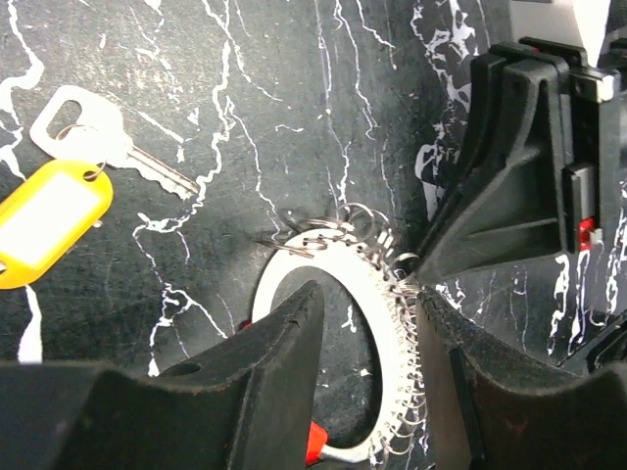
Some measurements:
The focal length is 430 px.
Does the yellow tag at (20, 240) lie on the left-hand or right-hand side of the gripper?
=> left
